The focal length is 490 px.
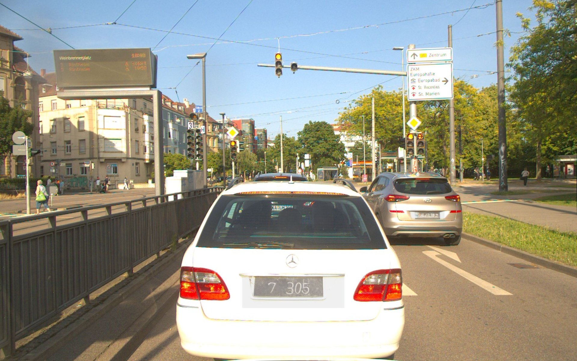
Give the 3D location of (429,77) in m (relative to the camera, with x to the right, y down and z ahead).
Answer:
(5.34, -3.74, 18.97)

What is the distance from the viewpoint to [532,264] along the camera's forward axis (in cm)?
877

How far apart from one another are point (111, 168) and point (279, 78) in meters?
57.9

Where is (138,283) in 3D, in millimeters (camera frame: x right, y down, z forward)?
(-1919, 1252, 6031)

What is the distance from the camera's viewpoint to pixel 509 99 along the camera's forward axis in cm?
2517

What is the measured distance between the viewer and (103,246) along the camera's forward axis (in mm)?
5404

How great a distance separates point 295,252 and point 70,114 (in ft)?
264

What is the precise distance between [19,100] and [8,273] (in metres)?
57.8

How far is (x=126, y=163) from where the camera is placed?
7549 centimetres

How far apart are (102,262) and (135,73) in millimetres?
4067

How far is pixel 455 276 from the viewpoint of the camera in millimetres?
7702

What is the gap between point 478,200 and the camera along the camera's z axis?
24.1 m

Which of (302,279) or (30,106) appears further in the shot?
(30,106)

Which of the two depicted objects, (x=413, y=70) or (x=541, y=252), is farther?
(x=413, y=70)

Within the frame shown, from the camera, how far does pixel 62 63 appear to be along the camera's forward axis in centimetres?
832

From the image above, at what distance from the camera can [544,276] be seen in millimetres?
7731

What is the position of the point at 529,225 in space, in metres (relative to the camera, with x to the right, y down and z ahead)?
(6.15, 1.17, 12.61)

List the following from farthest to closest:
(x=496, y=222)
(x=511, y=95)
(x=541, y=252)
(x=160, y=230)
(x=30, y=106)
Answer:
(x=30, y=106)
(x=511, y=95)
(x=496, y=222)
(x=541, y=252)
(x=160, y=230)

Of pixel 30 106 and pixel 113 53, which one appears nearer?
pixel 113 53

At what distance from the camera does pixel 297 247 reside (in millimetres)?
3280

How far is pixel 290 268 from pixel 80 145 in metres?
78.6

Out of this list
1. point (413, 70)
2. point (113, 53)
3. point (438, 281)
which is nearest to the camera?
point (438, 281)

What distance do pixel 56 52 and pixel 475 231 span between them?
10.3 m
